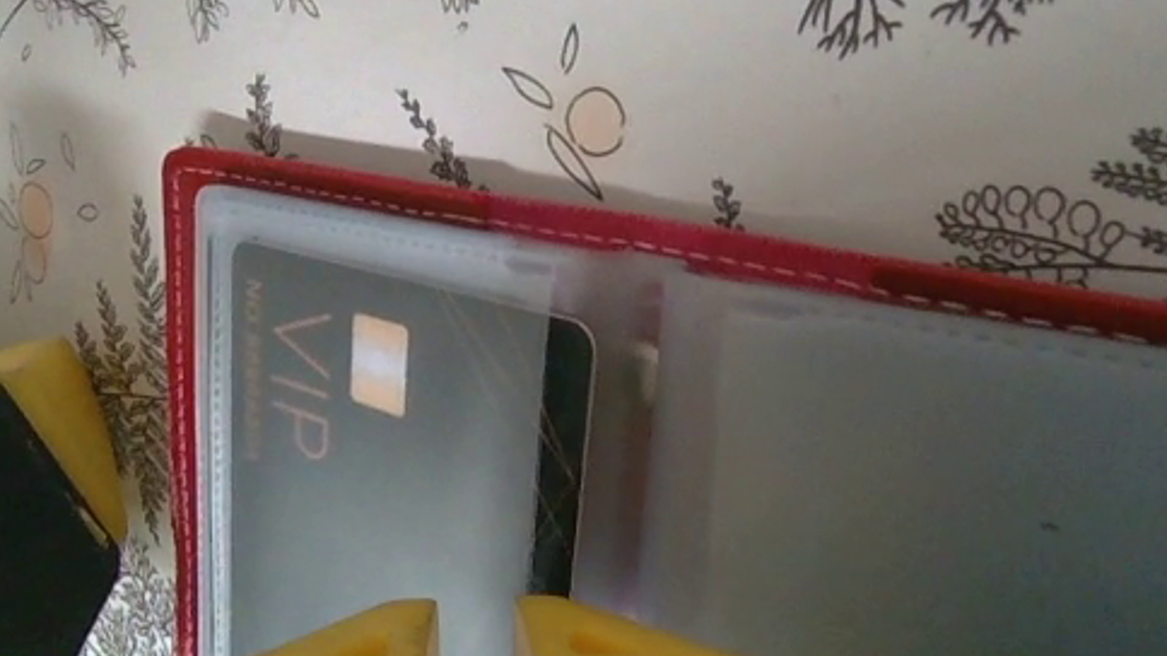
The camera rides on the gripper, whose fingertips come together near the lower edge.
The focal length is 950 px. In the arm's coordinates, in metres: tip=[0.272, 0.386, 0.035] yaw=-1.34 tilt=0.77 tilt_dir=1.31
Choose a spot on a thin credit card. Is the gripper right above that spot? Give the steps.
Thin credit card: pixel (406, 449)
Going straight down, the gripper lands at: (571, 584)
Gap right in the picture ≈ -0.024 m
Gap up in the picture ≈ 0.012 m
Picture right, in the arm's axes = (cos(yaw), sin(yaw)) = (cos(-1.34), sin(-1.34)) = (0.229, -0.973)
Picture up, in the arm's axes = (-sin(yaw), cos(yaw)) = (0.973, 0.229)
Move = gap right · picture right + gap up · picture up = -0.024 · (0.229, -0.973) + 0.012 · (0.973, 0.229) = (0.006, 0.026) m
Goal = tip + move = (0.272, 0.386) + (0.006, 0.026) = (0.278, 0.412) m
Length of the move = √(0.006² + 0.026²) = 0.027 m
Lined up (within 0.02 m)? 0.027 ≥ 0.02, so no
